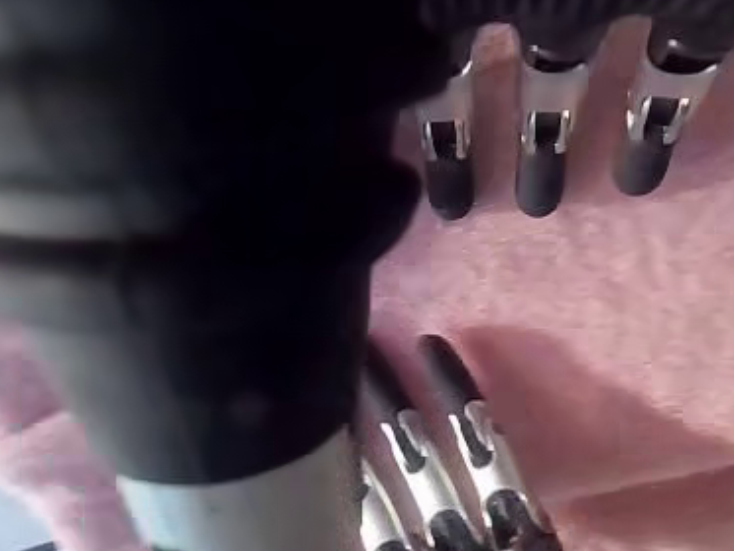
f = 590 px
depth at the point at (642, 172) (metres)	0.154
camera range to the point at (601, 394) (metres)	0.205
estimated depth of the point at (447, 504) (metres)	0.182
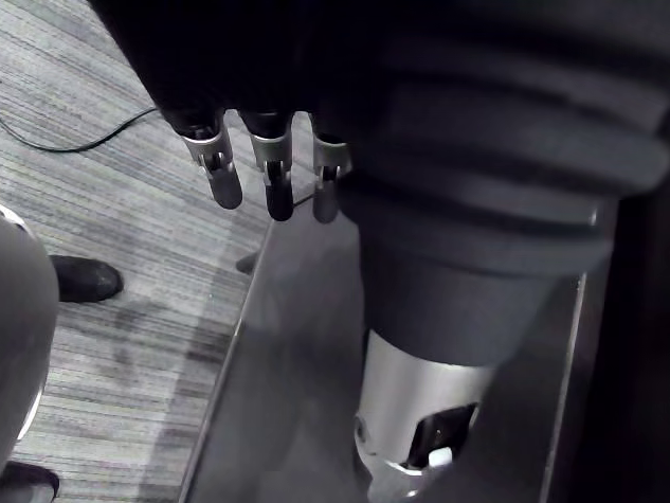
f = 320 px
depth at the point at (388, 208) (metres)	0.059
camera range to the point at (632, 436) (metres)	0.071
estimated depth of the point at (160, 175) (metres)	0.547
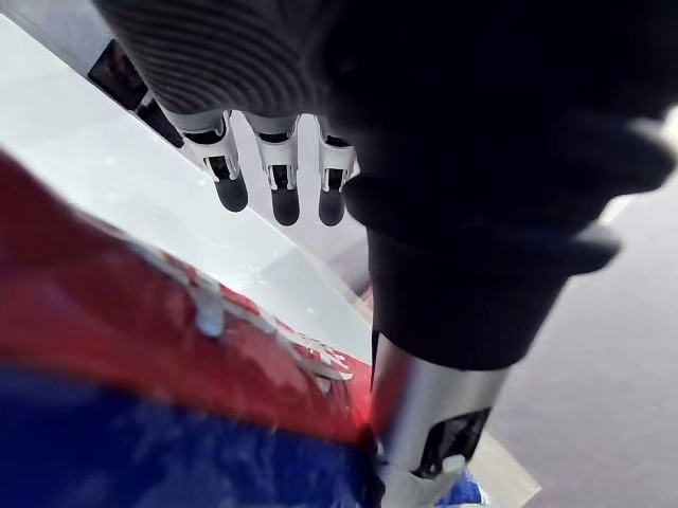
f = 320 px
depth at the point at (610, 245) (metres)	0.049
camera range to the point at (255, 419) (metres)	0.063
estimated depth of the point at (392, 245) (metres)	0.053
